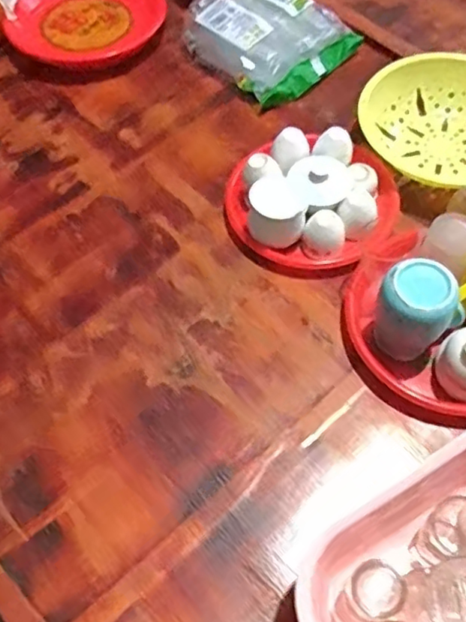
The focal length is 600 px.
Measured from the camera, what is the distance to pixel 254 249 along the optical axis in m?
0.79

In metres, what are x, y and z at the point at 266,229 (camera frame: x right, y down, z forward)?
(0.044, -0.103, 0.775)

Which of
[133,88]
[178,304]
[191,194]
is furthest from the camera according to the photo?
[133,88]

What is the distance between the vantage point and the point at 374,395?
68.0cm

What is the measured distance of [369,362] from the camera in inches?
27.59

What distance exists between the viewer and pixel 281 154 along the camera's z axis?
814 mm

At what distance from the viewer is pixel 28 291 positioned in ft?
2.60

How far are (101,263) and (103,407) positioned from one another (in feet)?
0.68

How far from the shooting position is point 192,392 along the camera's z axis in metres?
0.70

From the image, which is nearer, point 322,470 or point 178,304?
point 322,470

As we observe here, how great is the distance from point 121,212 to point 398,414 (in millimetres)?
463

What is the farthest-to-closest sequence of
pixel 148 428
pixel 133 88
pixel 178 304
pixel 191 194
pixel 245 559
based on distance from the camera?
pixel 133 88 → pixel 191 194 → pixel 178 304 → pixel 148 428 → pixel 245 559

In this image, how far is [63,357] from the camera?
0.74 m

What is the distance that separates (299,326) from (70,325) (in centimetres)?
28.6

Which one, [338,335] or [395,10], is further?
[395,10]

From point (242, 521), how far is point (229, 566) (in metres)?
0.05

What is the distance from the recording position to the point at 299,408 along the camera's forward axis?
0.68 m

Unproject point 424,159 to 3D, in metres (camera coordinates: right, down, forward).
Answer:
(0.277, -0.218, 0.873)

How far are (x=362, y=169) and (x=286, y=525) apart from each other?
46.8 cm

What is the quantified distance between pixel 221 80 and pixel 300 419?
0.58 meters

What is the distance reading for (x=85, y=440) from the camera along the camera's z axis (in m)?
0.68

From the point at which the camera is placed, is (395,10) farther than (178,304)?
Yes

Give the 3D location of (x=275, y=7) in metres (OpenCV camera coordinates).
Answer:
(0.068, -0.474, 0.968)
